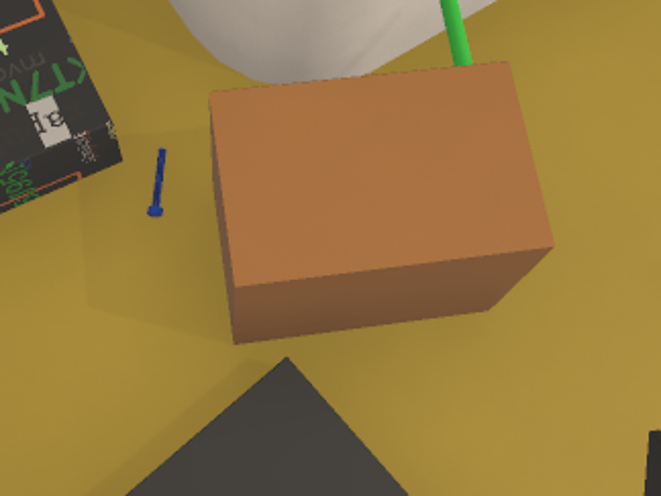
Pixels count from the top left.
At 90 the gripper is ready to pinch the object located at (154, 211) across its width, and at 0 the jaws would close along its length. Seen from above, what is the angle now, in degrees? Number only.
86
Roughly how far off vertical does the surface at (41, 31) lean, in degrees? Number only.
90
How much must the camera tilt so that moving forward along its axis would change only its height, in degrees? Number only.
19
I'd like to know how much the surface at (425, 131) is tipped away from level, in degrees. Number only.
0
